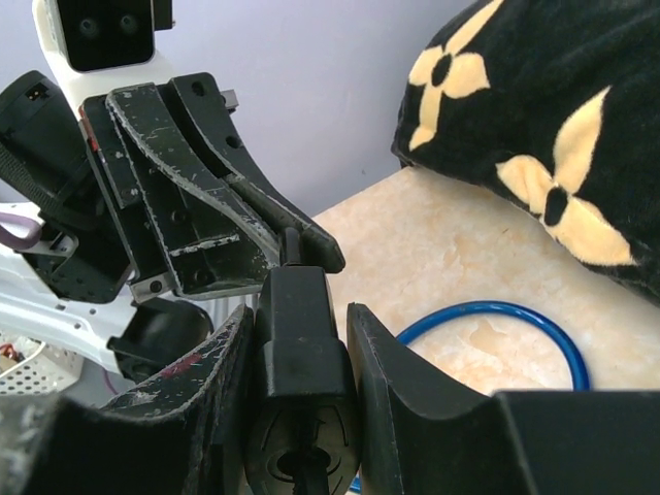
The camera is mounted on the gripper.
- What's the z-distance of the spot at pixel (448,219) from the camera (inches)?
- Estimated at 21.4 inches.
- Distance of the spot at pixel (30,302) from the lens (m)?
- Somewhere near 0.403 metres.
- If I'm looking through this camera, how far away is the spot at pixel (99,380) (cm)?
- The spot at pixel (99,380) sits about 65.4 centimetres away.
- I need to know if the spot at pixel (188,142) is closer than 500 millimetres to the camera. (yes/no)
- Yes.
